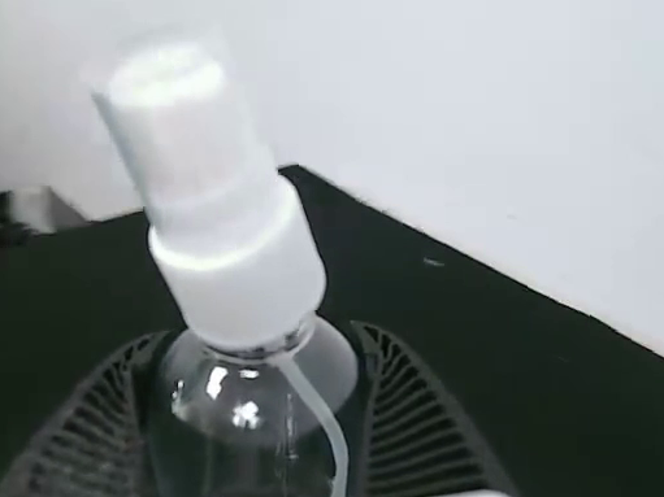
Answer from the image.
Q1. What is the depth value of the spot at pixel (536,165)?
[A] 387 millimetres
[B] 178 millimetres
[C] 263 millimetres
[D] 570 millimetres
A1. [A] 387 millimetres

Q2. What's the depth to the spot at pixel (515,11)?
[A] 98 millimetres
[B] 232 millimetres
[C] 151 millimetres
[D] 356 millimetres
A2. [D] 356 millimetres

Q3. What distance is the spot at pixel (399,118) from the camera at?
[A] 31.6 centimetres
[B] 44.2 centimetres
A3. [B] 44.2 centimetres

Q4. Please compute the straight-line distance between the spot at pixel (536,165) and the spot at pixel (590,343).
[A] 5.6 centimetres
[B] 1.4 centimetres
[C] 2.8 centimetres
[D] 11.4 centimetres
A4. [D] 11.4 centimetres

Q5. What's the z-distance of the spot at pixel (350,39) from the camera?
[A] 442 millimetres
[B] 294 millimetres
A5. [A] 442 millimetres

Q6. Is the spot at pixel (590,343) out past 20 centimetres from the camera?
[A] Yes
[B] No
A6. [A] Yes

